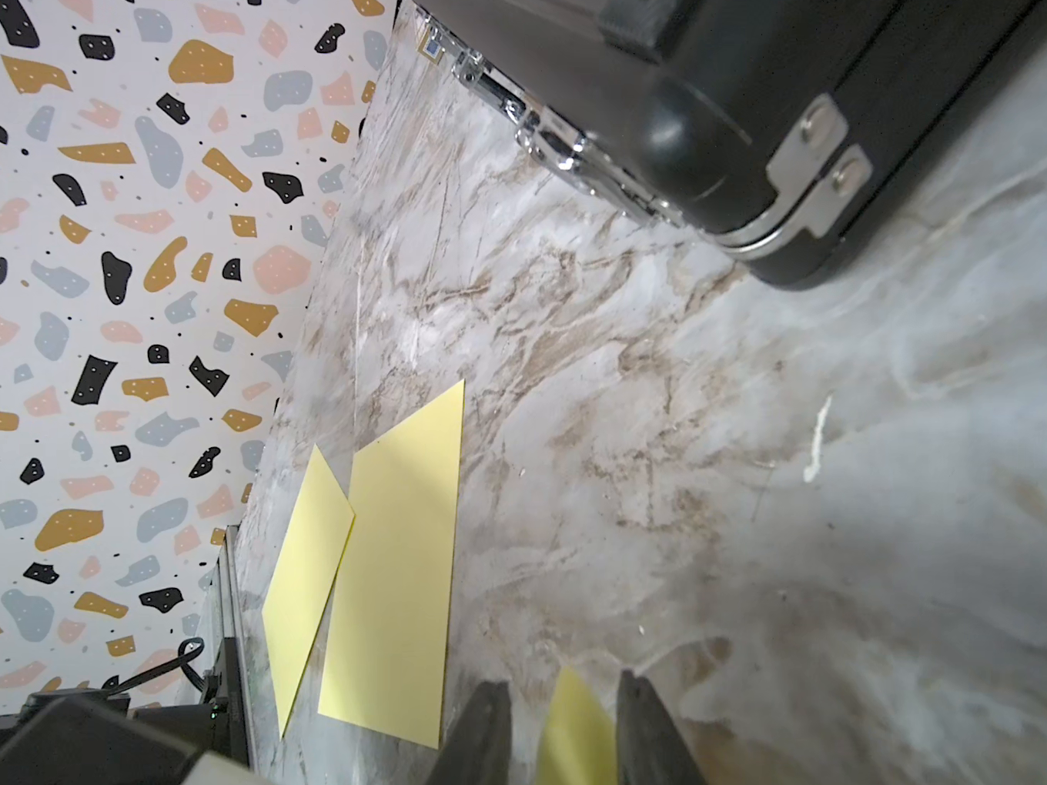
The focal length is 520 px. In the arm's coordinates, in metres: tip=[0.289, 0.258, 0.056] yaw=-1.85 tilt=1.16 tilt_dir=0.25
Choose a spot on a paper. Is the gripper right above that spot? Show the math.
Paper: pixel (392, 603)
Spot straight below the gripper: (705, 701)
Gap right in the image ≈ -0.180 m
Gap up in the image ≈ 0.035 m
Image right, in the arm's axes = (cos(yaw), sin(yaw)) = (cos(-1.85), sin(-1.85)) = (-0.276, -0.961)
Image up, in the arm's axes = (-sin(yaw), cos(yaw)) = (0.961, -0.276)
Move = gap right × image right + gap up × image up = -0.180 × (-0.276, -0.961) + 0.035 × (0.961, -0.276) = (0.083, 0.163) m
Target = tip + move = (0.289, 0.258) + (0.083, 0.163) = (0.372, 0.421) m
Distance to move = √(0.083² + 0.163²) = 0.183 m
Lined up (within 0.02 m)? 0.183 ≥ 0.02, so no
